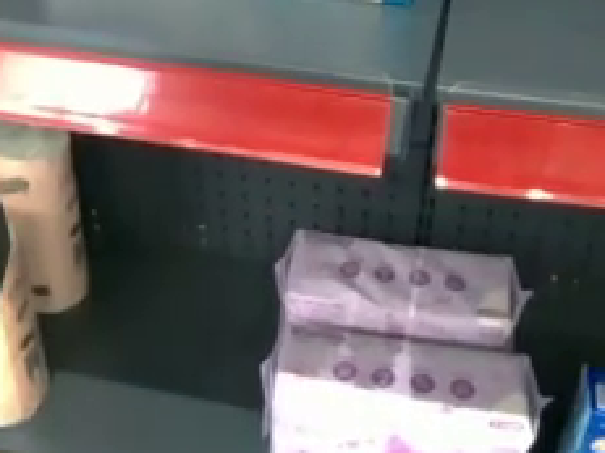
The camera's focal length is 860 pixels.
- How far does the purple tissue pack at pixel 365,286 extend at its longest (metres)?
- I'd put the purple tissue pack at pixel 365,286 at 0.207m.
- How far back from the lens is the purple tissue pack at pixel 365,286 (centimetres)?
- 74.6cm from the camera.
